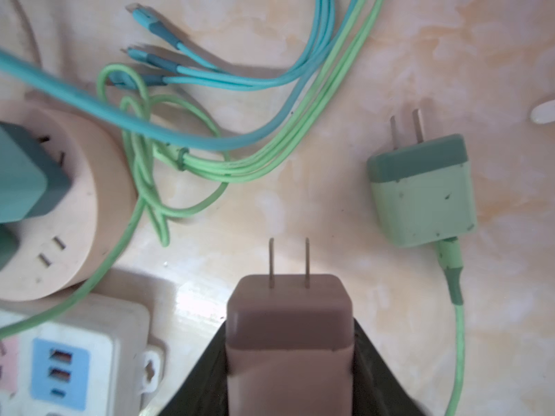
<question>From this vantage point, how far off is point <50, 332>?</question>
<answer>136 millimetres</answer>
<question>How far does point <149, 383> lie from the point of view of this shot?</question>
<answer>156 millimetres</answer>
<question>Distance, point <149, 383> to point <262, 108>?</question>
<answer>176 millimetres</answer>
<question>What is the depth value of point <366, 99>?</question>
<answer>129 millimetres</answer>
